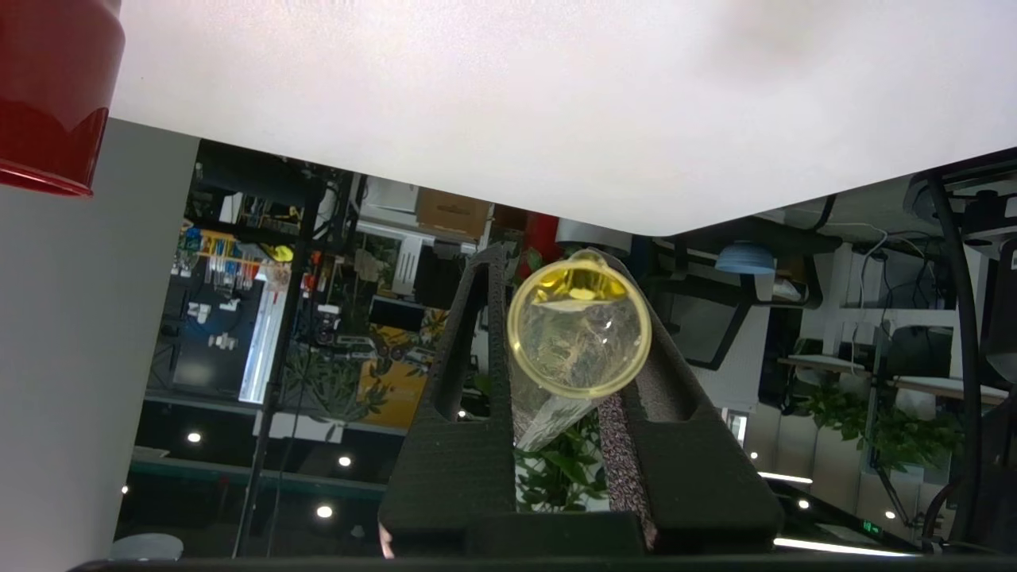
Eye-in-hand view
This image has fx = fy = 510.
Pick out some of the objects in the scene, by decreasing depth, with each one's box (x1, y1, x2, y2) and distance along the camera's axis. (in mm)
green potted plant: [283, 344, 391, 441], 3541 mm
cardboard box: [417, 187, 490, 241], 2451 mm
black office chair: [640, 217, 842, 370], 2098 mm
blue lampshade: [715, 242, 775, 275], 1877 mm
red cup: [0, 0, 125, 197], 166 mm

